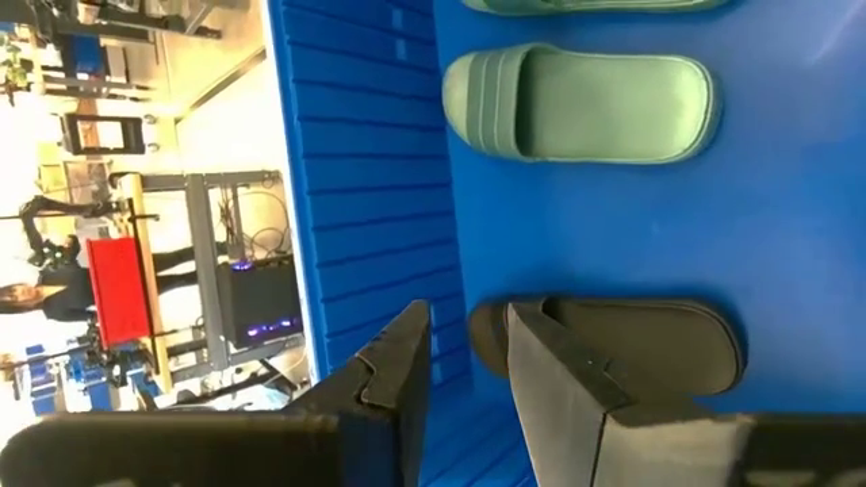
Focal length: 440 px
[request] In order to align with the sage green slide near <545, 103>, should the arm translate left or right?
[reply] Right
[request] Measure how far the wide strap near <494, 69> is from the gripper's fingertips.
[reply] About 0.332 m
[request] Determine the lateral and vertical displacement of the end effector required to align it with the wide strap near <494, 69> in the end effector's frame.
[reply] 0.041 m right, 0.071 m up
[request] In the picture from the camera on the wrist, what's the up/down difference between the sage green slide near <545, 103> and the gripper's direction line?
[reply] 0.043 m up
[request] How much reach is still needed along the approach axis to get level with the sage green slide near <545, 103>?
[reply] About 0.305 m
